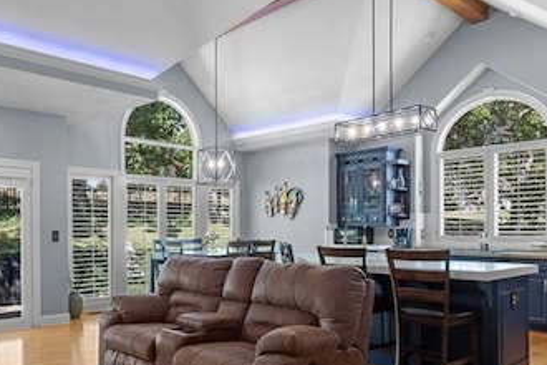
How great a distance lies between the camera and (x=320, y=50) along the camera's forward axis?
7739mm

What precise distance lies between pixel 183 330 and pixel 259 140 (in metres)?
6.14

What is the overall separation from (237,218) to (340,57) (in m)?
3.58

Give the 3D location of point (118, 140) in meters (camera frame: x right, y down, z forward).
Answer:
(-2.41, -0.66, 7.82)

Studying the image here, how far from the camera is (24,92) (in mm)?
5405

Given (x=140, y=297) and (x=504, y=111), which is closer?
(x=140, y=297)

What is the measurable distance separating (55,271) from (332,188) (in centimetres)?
464

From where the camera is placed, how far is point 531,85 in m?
7.58

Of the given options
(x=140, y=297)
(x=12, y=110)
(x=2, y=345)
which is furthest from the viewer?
(x=12, y=110)

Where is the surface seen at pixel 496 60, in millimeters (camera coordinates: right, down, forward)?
(2897, -1585, 7882)

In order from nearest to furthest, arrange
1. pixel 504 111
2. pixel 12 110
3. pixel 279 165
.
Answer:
pixel 12 110 → pixel 504 111 → pixel 279 165

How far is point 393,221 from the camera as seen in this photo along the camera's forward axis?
26.9 feet

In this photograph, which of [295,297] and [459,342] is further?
[459,342]

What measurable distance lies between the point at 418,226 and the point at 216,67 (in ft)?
13.2

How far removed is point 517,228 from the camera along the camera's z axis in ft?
25.0

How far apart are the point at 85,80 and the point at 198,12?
4.44 ft

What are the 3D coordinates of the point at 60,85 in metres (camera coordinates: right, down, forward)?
(-2.24, -1.02, 5.25)

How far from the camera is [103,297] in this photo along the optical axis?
7327 mm

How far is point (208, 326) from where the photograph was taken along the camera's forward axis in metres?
3.38

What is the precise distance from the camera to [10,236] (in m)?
5.99

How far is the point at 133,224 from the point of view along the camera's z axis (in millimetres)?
7939

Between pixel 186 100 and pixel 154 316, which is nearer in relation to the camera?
pixel 154 316

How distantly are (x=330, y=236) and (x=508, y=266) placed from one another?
4395 mm
